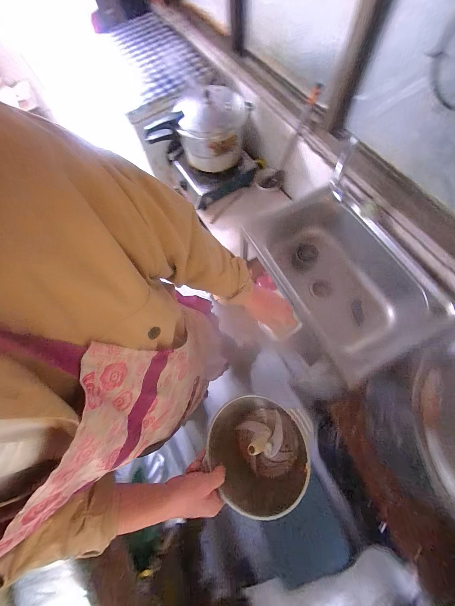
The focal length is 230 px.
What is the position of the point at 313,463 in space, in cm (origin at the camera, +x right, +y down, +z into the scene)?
(39.9, 74.1, 107.1)

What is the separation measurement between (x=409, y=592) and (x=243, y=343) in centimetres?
103.4

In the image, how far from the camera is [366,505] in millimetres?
893

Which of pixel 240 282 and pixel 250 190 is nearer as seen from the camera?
pixel 240 282

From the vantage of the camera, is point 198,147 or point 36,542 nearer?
point 36,542

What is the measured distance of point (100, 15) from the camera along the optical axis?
1310 millimetres

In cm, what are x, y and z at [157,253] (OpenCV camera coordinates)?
(-8.0, -5.7, 26.6)

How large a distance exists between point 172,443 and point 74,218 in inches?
54.50

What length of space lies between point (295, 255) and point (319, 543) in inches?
45.02

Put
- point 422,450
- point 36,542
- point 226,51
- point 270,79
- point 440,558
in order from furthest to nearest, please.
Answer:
point 226,51 → point 270,79 → point 440,558 → point 422,450 → point 36,542

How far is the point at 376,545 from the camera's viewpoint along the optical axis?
82.3cm

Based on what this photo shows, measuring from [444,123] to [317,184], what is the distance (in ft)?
1.51

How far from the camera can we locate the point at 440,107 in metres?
0.60

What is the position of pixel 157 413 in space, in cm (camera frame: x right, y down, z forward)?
(-10.1, 16.0, 33.5)

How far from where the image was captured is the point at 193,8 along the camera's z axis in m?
1.22

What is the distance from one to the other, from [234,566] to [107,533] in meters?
0.97

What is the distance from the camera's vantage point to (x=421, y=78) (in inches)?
24.31

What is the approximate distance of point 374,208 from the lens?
0.81 m

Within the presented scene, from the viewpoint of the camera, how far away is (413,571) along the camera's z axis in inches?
28.92

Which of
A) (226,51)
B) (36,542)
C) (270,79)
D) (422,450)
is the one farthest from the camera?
(226,51)

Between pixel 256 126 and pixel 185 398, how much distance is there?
47.90 inches

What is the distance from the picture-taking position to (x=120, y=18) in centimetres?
128.7
